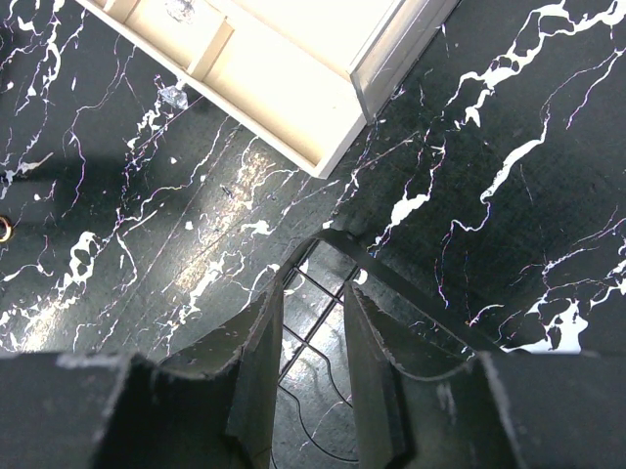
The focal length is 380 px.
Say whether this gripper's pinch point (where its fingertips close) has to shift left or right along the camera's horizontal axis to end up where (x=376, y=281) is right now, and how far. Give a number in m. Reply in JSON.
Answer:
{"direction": "right", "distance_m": 0.041}

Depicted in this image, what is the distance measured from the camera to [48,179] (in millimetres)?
302

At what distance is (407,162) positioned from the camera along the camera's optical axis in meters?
0.246

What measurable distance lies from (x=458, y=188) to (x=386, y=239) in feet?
0.182

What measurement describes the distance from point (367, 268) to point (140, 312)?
0.179m

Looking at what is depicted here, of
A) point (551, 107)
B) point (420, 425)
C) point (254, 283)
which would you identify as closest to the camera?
point (420, 425)

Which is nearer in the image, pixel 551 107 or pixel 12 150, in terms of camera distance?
pixel 551 107

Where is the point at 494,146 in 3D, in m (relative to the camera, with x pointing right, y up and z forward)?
(0.109, 0.057, 0.235)

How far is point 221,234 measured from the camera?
276mm

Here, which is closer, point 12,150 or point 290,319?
point 290,319

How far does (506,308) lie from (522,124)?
0.374ft

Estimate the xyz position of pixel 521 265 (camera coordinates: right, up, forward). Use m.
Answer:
(0.128, -0.017, 0.237)

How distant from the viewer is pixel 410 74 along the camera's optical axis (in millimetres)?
241

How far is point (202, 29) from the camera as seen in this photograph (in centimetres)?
25.8

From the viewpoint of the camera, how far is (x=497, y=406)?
0.104ft

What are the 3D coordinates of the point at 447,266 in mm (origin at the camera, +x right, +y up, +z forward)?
(84, -18, 246)

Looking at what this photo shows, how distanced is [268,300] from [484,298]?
0.573 feet

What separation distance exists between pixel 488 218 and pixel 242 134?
0.567ft

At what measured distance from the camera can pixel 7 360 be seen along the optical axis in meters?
0.034

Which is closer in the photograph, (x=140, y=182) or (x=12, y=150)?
(x=140, y=182)

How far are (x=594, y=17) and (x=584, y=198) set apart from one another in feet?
0.342

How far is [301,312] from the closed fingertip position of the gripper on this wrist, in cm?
12.4

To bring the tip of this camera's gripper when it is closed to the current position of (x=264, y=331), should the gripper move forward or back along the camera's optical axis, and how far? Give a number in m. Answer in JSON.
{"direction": "back", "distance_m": 0.054}

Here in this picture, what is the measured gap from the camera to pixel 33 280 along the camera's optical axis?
0.314 metres

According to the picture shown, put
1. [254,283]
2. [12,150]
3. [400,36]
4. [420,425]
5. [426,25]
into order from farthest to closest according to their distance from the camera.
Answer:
[12,150] > [254,283] > [426,25] > [400,36] > [420,425]

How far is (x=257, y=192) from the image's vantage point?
0.880 feet

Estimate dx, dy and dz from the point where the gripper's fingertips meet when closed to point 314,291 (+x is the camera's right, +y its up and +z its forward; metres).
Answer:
(0.000, -0.017, 0.116)
